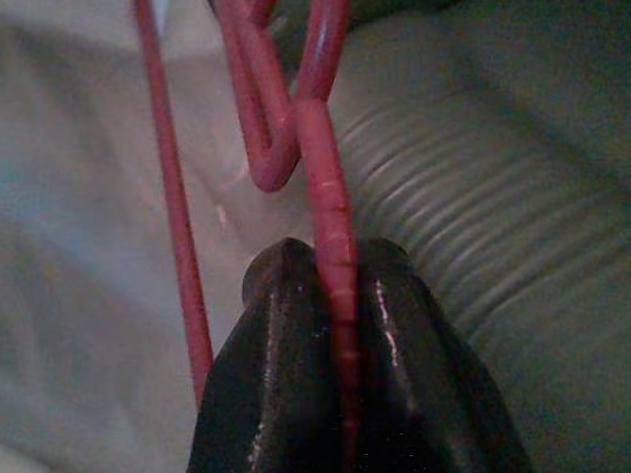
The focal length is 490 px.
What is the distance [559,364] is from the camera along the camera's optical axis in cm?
34.3

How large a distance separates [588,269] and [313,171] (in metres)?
0.350

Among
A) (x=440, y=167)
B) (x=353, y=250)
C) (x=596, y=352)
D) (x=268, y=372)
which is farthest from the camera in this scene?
(x=440, y=167)

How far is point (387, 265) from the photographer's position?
0.252 ft

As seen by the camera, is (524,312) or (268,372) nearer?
(268,372)

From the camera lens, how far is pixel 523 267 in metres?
0.375

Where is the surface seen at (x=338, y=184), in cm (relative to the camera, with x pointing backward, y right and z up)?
(-8.3, 0.4, 0.9)

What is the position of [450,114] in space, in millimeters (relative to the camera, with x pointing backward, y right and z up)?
(-489, 135, 123)

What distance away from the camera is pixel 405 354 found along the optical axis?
0.063m

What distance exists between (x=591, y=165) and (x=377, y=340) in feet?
1.508

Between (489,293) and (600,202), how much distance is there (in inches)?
5.09

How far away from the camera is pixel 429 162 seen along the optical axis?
17.71 inches

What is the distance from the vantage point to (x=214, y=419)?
0.060 metres

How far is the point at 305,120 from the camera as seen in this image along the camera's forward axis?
0.085m

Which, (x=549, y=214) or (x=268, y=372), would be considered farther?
(x=549, y=214)

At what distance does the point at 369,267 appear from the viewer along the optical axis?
0.251 feet

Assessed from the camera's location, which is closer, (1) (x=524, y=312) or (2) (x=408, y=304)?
(2) (x=408, y=304)

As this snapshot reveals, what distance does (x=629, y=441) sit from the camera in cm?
31.6

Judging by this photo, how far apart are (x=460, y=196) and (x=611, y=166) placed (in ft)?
0.470

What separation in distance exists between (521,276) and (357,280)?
33.1 centimetres

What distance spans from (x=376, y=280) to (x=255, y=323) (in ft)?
0.064

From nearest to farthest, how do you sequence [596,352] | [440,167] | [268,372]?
[268,372], [596,352], [440,167]

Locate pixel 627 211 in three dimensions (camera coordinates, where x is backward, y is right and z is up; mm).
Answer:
(-404, 254, 20)
